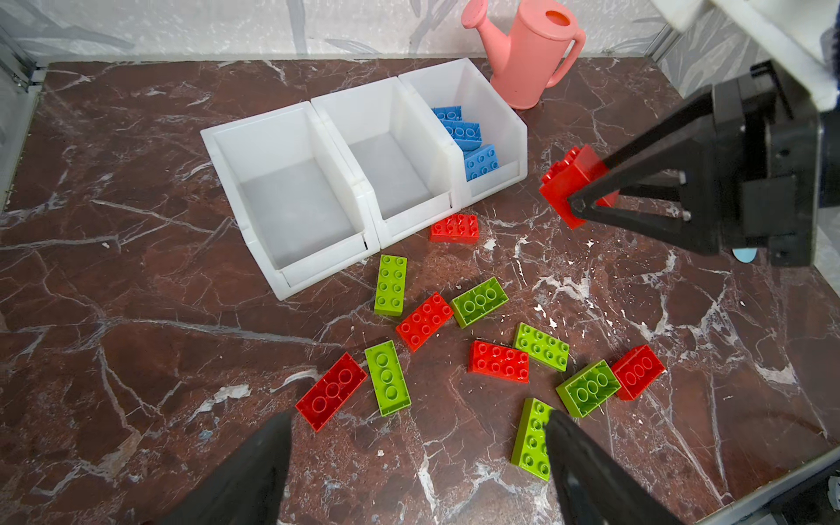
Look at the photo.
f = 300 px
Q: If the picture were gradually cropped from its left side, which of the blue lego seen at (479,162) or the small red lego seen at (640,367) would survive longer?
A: The small red lego.
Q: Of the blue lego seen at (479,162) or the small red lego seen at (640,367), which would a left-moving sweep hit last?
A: The blue lego.
